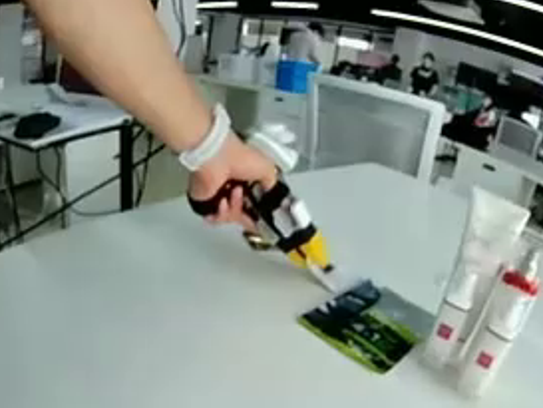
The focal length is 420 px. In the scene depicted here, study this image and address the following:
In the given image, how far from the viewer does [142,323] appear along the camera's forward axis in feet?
1.311

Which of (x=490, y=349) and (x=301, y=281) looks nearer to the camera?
(x=490, y=349)

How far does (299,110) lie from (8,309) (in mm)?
2697

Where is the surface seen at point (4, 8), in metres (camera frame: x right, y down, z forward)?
(-3.128, -2.702, 4.087)

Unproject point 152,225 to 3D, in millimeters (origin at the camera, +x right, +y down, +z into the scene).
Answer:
(-179, 29, 620)

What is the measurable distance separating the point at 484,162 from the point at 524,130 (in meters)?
2.006

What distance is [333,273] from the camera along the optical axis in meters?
0.550

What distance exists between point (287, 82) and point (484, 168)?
153.7 centimetres

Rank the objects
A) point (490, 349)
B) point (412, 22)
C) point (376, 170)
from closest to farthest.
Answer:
point (490, 349), point (376, 170), point (412, 22)

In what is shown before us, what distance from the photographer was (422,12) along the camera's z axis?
5.293 metres

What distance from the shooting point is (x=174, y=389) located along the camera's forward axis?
1.051 ft

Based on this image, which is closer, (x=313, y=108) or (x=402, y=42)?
(x=313, y=108)

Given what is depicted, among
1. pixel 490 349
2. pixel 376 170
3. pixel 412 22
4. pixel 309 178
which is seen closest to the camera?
pixel 490 349

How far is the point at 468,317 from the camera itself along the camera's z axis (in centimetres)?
35.7

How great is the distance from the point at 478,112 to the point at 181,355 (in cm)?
244.7

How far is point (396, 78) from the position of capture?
5.494 m

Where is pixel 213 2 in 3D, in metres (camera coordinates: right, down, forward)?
(-0.747, -2.901, 5.450)

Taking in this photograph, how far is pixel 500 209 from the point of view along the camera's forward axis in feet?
1.176

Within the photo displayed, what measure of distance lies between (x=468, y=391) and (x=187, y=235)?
0.425 m

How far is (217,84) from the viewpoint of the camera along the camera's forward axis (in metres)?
3.739

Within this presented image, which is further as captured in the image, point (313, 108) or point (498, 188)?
point (498, 188)

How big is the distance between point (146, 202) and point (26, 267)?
2274 mm

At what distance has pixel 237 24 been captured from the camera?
540.9cm
